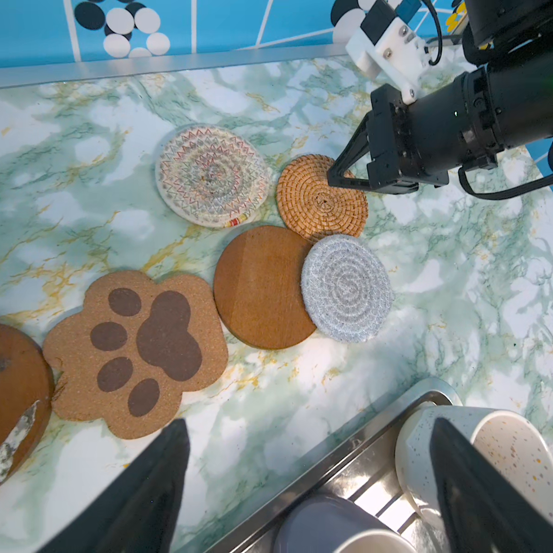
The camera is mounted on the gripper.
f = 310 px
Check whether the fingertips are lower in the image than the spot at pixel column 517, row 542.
No
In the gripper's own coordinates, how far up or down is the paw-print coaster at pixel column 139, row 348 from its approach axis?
77 mm down
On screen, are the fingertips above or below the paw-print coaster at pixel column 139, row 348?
Below
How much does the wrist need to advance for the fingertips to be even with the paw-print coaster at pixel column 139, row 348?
122 mm
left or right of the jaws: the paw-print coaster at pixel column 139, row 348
Left
